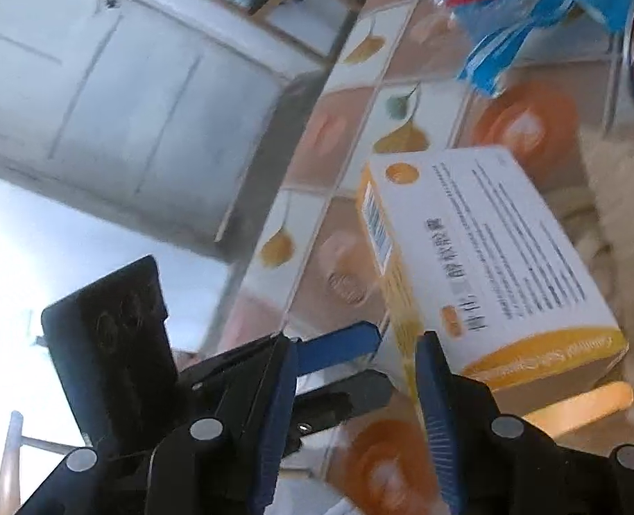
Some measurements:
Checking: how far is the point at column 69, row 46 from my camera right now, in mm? That's 1323 millimetres.
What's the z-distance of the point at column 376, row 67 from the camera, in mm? It's about 333 millimetres away.
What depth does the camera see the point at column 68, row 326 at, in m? About 0.162 metres.
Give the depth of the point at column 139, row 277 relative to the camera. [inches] The point at column 139, row 277 sits about 8.6 inches away.
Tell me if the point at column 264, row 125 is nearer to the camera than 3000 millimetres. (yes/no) yes
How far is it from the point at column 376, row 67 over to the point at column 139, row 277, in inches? I'd say 9.9 inches.
